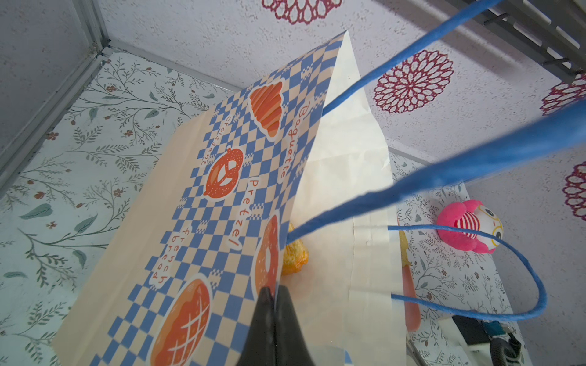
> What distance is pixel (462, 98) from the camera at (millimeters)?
Approximately 535 millimeters.
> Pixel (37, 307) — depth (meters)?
It's about 0.261 meters away.
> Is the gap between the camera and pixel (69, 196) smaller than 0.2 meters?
no
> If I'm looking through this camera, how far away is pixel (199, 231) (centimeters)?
Estimated at 17.2 centimeters.
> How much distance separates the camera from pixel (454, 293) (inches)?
Approximately 20.1 inches.
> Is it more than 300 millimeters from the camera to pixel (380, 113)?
yes
